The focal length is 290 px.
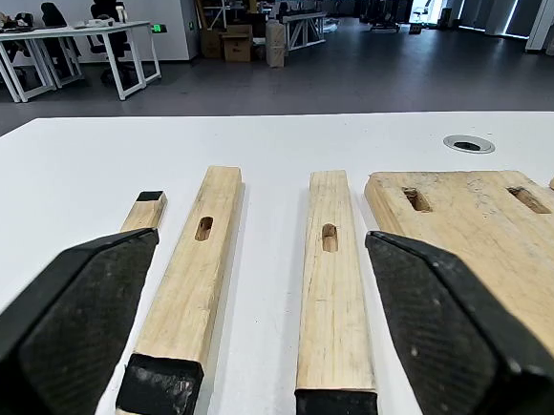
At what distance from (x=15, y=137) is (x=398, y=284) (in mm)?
564

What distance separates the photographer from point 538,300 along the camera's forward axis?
0.156 meters

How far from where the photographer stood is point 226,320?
6.89 inches

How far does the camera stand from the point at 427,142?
0.399 meters

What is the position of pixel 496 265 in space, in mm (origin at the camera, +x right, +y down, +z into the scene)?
(133, 36, 178)

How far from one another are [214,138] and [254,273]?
0.871 feet

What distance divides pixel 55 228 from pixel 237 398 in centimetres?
22.5

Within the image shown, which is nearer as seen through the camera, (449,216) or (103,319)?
(103,319)

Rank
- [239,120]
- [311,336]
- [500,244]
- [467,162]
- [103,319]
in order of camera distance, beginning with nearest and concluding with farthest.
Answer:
[103,319] → [311,336] → [500,244] → [467,162] → [239,120]

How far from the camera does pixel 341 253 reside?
19.1 centimetres

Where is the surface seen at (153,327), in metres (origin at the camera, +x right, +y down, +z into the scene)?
(-0.063, 0.061, 0.142)

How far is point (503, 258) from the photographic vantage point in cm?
18.4

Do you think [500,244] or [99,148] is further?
[99,148]

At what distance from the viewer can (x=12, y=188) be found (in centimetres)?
31.2

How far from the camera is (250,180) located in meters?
0.319

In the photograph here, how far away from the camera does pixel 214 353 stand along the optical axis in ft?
0.517

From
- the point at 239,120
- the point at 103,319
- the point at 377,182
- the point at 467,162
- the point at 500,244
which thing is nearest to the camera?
the point at 103,319

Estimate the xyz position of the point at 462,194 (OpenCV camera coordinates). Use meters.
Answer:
(0.154, -0.011, 0.247)

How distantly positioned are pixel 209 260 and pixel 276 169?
0.182 metres

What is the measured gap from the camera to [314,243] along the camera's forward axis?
0.200 m

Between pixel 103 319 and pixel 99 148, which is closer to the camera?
pixel 103 319

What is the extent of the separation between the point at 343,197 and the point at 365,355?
14.1 cm

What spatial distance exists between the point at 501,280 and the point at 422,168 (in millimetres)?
196
